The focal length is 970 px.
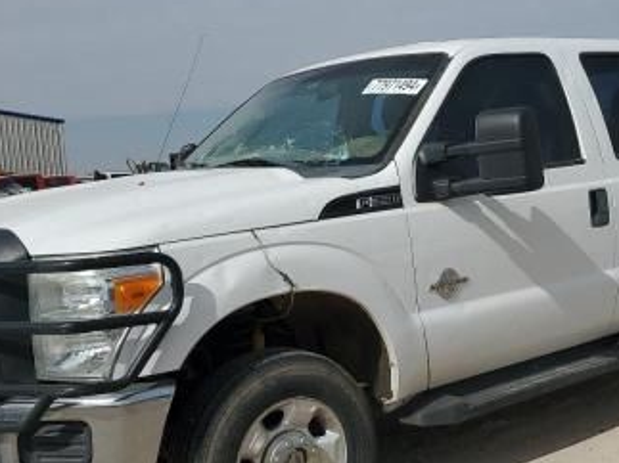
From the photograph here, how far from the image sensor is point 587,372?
4474 millimetres

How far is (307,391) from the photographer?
3605mm

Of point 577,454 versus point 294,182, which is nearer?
point 294,182

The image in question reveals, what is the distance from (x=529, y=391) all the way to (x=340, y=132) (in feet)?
4.67

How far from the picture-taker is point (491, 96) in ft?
14.6

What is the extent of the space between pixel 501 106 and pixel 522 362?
3.95 feet

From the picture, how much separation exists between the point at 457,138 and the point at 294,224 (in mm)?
1028

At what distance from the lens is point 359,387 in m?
3.93

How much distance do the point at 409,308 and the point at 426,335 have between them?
5.7 inches

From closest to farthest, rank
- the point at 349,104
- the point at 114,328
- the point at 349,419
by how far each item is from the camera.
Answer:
1. the point at 114,328
2. the point at 349,419
3. the point at 349,104

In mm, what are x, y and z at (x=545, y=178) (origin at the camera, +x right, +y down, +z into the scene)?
(1086, -244, 4433)

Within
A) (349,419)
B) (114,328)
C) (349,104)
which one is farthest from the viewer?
(349,104)

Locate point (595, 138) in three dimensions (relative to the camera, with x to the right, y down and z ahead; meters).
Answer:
(1.40, -0.46, 4.72)

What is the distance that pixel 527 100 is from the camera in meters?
4.61

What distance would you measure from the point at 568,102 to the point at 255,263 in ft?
6.70

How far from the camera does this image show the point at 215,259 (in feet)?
11.2

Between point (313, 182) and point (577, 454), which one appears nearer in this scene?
point (313, 182)

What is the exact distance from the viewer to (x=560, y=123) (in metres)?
4.67

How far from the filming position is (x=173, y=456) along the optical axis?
345 cm

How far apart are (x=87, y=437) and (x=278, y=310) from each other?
0.93m

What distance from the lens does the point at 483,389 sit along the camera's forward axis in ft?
13.8

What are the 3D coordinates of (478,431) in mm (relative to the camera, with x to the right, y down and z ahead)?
(894, 1062, 5037)

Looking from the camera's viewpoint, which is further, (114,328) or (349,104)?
(349,104)
